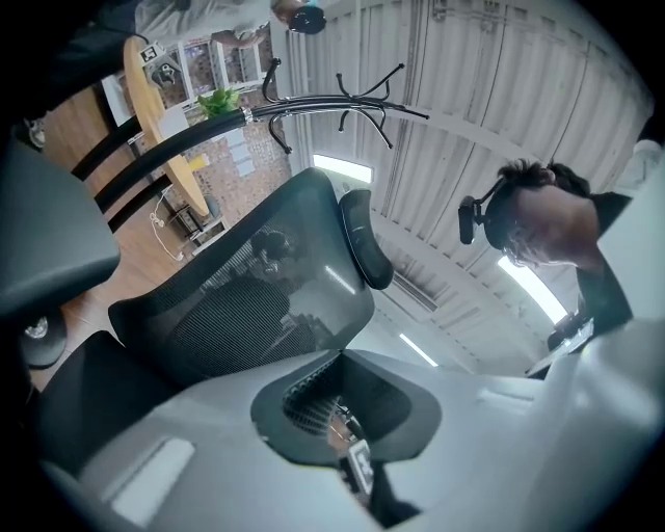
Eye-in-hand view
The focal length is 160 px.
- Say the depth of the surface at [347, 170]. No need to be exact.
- around 1.8 m
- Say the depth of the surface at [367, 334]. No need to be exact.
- around 3.9 m
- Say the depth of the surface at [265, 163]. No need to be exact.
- around 2.3 m
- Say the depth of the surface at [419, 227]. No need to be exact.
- around 2.1 m
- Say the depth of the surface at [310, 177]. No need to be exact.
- around 0.3 m
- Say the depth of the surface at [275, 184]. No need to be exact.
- around 2.7 m
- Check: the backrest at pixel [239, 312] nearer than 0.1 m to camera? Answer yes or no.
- no
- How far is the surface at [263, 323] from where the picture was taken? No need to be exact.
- around 0.3 m
